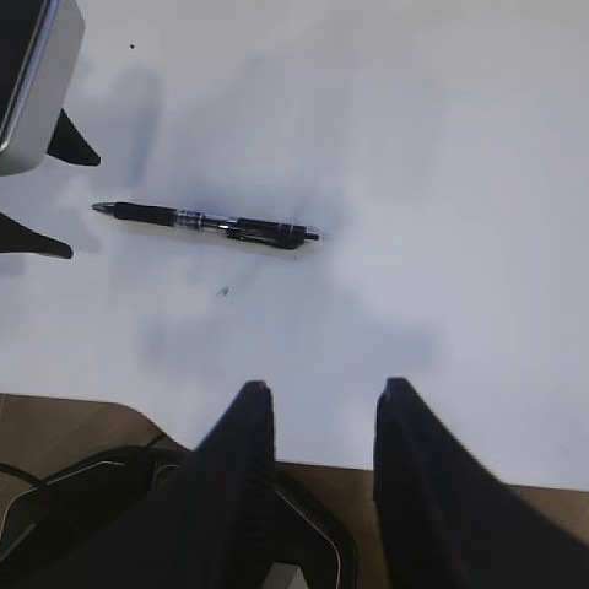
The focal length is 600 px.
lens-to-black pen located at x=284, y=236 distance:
14.7 inches
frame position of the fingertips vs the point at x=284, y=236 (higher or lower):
lower
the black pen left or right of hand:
left
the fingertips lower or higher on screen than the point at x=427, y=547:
higher
